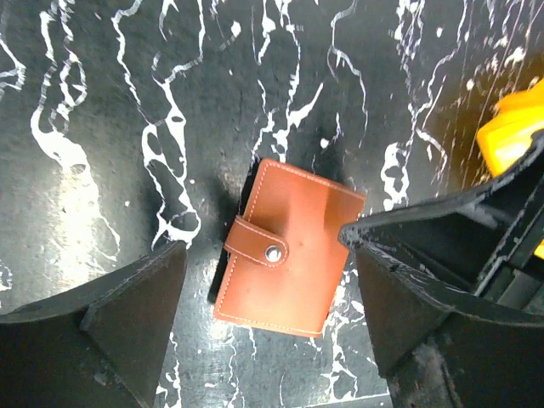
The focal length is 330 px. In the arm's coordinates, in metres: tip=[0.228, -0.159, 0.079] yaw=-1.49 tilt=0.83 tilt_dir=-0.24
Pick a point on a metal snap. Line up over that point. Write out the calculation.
Metal snap: at (273, 252)
Going straight down, the gripper lands at: (242, 232)
Error right in the picture ≈ 0.017 m
Error up in the picture ≈ -0.011 m
Picture right, in the arm's axes = (cos(yaw), sin(yaw)) = (cos(-1.49), sin(-1.49)) = (0.081, -0.997)
Picture up, in the arm's axes = (-sin(yaw), cos(yaw)) = (0.997, 0.081)
Move = error right · picture right + error up · picture up = 0.017 · (0.081, -0.997) + (-0.011) · (0.997, 0.081) = (-0.010, -0.018) m
Goal = tip + move = (0.228, -0.159) + (-0.010, -0.018) = (0.218, -0.177) m
Length of the move = √((-0.010)² + (-0.018)²) = 0.021 m
Lined up before moving (within 0.02 m)? 0.021 ≥ 0.02, so no
